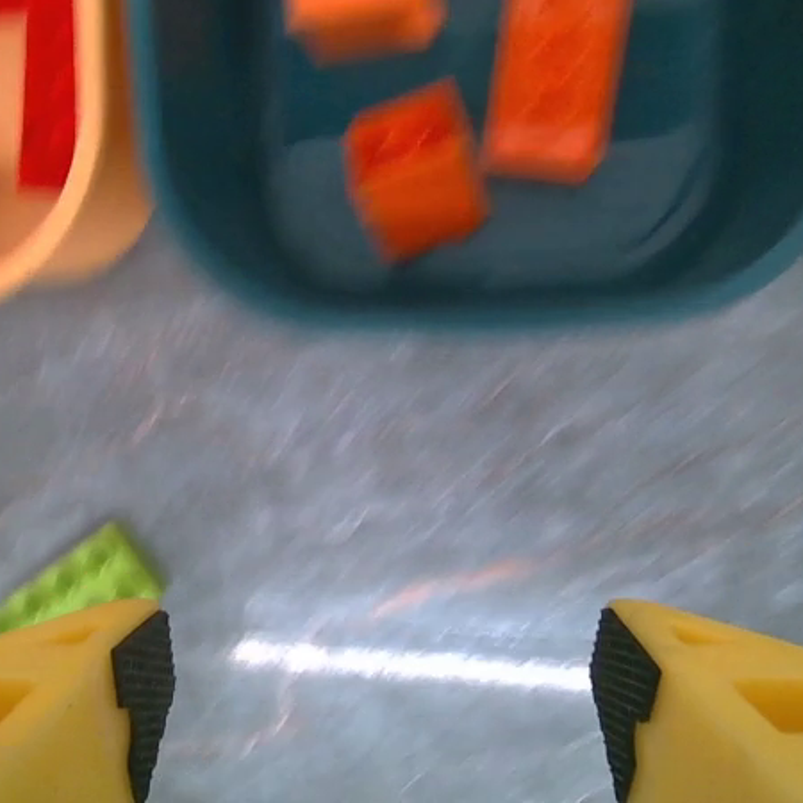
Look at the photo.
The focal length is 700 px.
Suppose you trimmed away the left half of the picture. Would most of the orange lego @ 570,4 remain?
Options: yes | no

yes

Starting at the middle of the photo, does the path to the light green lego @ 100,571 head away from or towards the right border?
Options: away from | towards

away from

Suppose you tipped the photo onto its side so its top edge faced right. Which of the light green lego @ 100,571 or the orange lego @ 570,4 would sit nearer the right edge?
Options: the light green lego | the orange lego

the orange lego

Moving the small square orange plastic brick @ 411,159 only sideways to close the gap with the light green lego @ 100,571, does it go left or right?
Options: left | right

left

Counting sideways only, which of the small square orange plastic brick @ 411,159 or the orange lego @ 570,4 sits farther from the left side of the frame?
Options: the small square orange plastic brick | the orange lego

the orange lego

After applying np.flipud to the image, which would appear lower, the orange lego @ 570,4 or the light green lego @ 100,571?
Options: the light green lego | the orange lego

the orange lego

